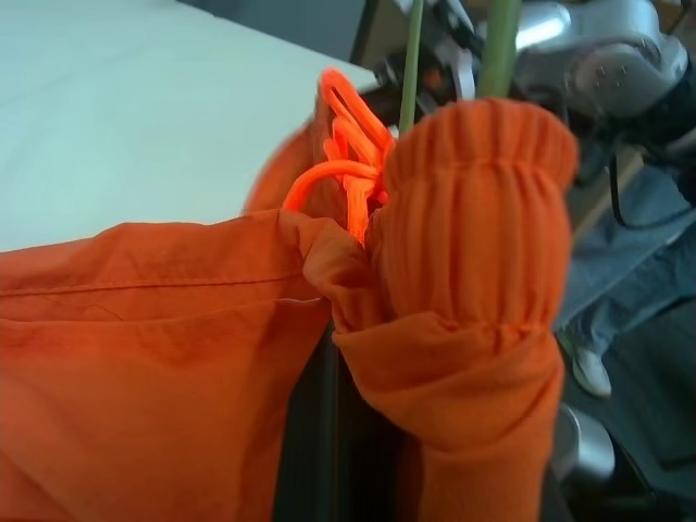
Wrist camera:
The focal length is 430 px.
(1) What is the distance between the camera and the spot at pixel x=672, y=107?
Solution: 25.8 centimetres
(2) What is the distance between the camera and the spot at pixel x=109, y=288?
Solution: 12.2 centimetres
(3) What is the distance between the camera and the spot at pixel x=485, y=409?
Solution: 6.2 centimetres
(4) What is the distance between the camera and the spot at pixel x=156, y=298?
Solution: 11.9 centimetres
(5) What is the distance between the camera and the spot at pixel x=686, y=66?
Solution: 25.0 centimetres
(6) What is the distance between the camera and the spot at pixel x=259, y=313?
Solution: 10.4 centimetres
